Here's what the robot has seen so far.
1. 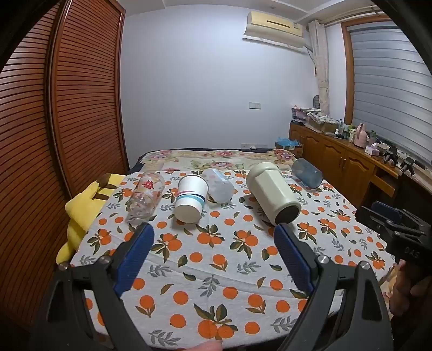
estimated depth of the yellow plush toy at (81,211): 0.41 meters
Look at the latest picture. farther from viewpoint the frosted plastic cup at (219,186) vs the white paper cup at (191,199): the frosted plastic cup
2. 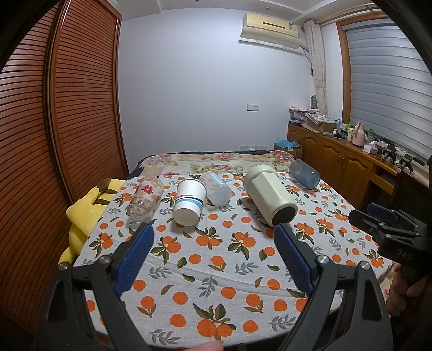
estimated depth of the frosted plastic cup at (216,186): 0.37 meters
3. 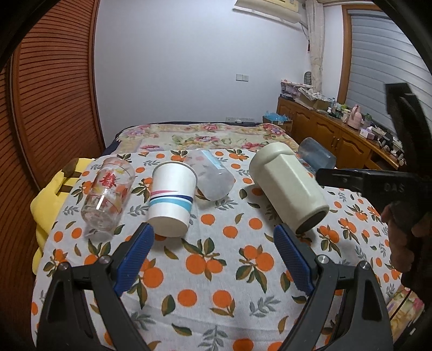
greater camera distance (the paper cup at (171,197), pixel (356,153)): pixel (356,153)
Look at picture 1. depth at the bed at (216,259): 0.24 meters
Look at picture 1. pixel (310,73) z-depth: 1.87 meters
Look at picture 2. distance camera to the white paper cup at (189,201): 0.31 meters
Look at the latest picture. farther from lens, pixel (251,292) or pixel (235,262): pixel (235,262)
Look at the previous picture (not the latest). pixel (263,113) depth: 2.16 meters
